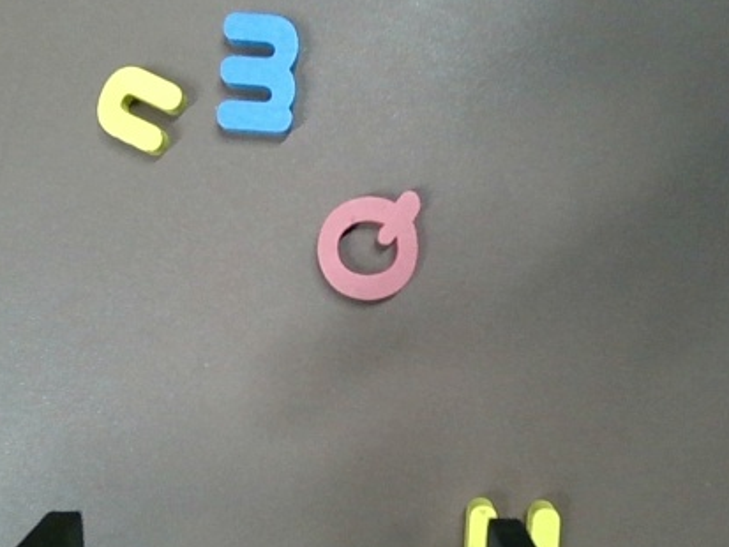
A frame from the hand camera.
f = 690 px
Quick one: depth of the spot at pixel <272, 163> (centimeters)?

approximately 21.9 centimeters

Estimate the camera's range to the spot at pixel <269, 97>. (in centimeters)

approximately 21.8 centimeters

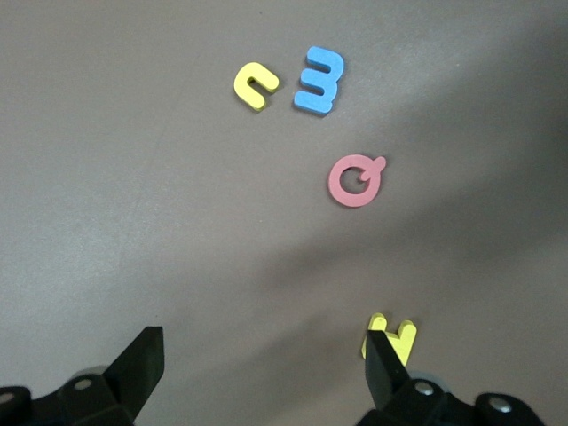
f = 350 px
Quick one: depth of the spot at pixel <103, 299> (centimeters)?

approximately 23.7 centimeters

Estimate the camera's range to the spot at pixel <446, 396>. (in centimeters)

approximately 10.2 centimeters

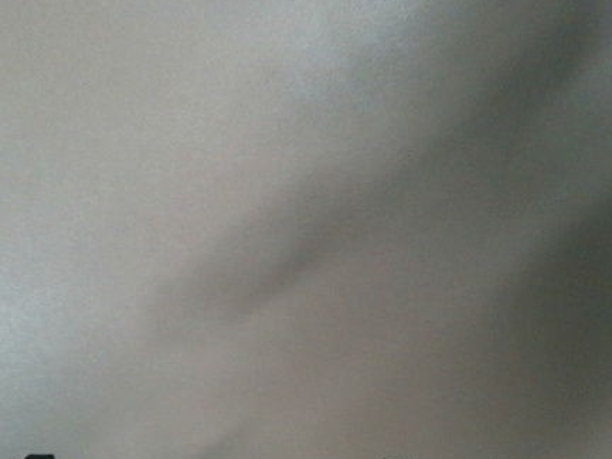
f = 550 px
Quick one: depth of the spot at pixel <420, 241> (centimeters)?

approximately 27.6 centimeters

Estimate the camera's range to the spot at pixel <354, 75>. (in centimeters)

approximately 26.6 centimeters

